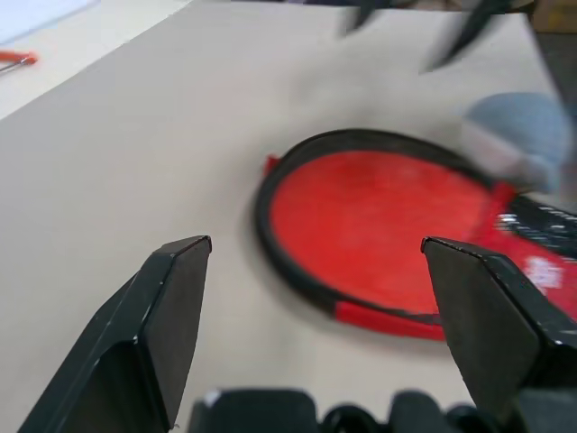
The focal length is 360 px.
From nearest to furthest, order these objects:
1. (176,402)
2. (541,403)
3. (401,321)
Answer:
(541,403)
(176,402)
(401,321)

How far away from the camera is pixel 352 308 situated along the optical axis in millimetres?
184

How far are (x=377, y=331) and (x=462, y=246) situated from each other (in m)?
0.110

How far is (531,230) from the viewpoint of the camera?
0.220 metres

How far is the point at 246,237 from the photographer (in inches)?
9.52

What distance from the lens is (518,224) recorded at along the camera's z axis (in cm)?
22.3

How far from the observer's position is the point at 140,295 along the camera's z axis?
0.217ft

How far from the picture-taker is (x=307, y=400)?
57mm

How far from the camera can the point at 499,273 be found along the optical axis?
7.1cm

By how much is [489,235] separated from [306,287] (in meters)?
0.118

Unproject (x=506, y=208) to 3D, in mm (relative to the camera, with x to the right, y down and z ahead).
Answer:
(142, -6, 232)

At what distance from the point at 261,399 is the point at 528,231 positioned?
22.5cm

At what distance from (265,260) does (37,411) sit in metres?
0.176

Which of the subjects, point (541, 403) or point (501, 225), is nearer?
point (541, 403)

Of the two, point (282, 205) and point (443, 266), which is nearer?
point (443, 266)

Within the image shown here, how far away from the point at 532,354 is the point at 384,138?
25.8 cm

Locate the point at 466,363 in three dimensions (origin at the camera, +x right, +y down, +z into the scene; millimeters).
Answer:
(40, 33, 80)

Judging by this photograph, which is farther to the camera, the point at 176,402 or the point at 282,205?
the point at 282,205

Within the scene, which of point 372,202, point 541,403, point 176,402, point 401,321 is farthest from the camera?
point 372,202

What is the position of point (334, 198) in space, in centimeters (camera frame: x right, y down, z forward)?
(3.2, -1.4, 25.1)

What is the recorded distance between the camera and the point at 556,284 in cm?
19.2

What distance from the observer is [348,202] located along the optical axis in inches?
9.79

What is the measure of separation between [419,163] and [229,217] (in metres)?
0.153
